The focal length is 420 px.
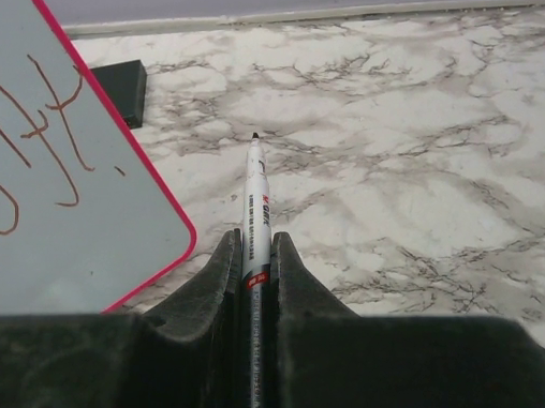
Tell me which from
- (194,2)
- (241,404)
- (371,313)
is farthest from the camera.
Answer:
(194,2)

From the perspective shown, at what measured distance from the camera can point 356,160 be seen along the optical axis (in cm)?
43.8

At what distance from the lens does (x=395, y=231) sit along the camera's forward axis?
1.274ft

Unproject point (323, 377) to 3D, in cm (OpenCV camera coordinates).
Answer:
(0.4, 1.3, 3.2)

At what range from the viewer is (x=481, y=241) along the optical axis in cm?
37.1

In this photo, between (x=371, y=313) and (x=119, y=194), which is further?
(x=371, y=313)

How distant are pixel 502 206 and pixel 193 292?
373 millimetres

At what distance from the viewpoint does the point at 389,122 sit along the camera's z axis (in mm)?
458

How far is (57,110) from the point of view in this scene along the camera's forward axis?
0.907ft

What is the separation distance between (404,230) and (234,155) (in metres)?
0.20

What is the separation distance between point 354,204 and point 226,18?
37.1 cm

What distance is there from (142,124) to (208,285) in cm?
45.1

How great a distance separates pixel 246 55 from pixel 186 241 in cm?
29.7

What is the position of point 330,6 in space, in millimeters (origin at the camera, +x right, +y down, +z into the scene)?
(84, -284, 591)

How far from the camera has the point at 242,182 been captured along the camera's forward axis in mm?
443

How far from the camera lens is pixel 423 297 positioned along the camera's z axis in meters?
0.35

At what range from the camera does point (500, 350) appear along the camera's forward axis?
32 mm

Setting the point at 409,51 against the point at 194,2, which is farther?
the point at 194,2

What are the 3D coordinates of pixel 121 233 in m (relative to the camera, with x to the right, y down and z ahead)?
(-0.121, 0.024, 0.340)

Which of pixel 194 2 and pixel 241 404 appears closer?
pixel 241 404

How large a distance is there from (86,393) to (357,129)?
451 mm

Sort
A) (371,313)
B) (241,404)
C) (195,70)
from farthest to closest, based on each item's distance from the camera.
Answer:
(195,70)
(371,313)
(241,404)

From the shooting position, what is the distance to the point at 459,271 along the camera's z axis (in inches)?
14.17
